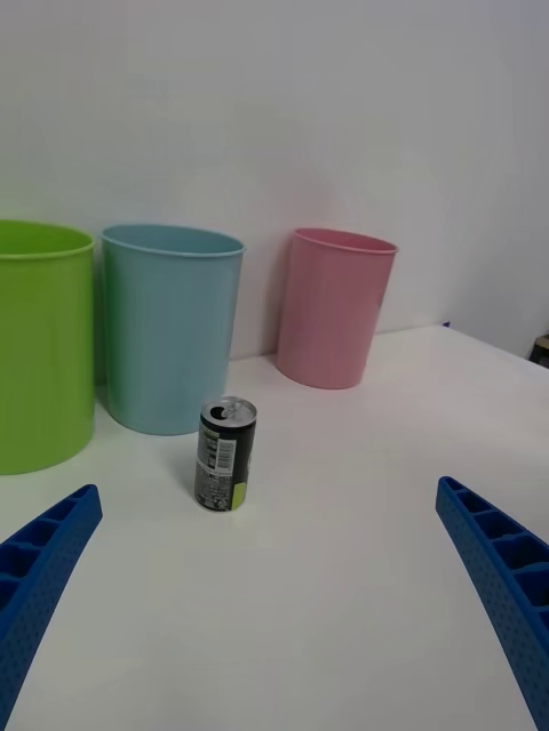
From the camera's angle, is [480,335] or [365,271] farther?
[480,335]

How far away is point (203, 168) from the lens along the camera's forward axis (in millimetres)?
589

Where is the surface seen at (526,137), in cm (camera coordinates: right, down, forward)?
(54.8, -49.8, 96.1)

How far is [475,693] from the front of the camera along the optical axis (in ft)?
1.019

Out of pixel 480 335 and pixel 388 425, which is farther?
pixel 480 335

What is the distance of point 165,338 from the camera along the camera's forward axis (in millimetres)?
486

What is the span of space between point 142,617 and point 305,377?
1.448 ft

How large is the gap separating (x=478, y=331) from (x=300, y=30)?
876 millimetres

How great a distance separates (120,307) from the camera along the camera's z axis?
0.480 meters

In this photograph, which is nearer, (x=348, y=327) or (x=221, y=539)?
(x=221, y=539)

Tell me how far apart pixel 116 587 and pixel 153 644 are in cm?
5.7

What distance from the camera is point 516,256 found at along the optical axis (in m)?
1.152

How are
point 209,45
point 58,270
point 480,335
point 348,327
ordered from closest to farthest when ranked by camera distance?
point 58,270, point 209,45, point 348,327, point 480,335

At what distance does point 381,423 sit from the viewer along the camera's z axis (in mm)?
636

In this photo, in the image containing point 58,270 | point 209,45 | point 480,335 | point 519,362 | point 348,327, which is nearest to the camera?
point 58,270

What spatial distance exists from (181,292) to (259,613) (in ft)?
0.999

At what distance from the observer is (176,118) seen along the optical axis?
54.4cm

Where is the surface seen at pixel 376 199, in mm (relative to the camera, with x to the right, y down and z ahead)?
(183, -297, 789)

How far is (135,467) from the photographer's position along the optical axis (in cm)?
48.2

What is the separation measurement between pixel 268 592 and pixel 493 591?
289 millimetres

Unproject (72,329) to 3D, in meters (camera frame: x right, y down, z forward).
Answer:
(-0.190, -0.036, 0.425)

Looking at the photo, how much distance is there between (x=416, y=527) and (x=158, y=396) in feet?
1.024

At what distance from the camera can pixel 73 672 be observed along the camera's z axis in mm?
287
